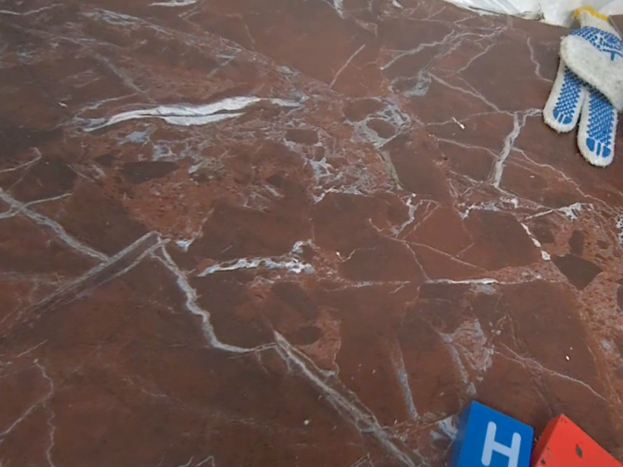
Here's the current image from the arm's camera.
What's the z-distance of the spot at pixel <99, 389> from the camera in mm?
219 millimetres
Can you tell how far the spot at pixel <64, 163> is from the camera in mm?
285 millimetres
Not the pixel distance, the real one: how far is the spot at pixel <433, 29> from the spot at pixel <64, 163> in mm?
289 millimetres
